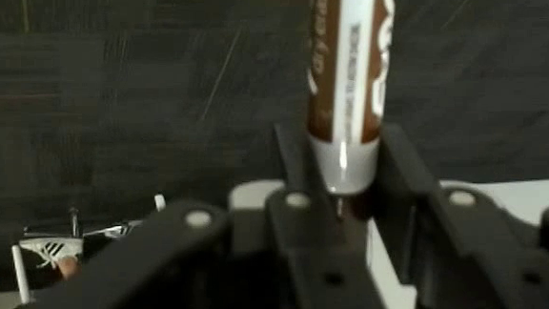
Query: Looking at this photo, is pixel (533, 175) farther from the camera than pixel (61, 129)?
Result: yep
Query: If I'm looking through this camera, how far away is pixel (353, 28)? (in meters)
Result: 0.13
Query: I'd like the distance from the camera to pixel (11, 88). (in meters)
Result: 2.03
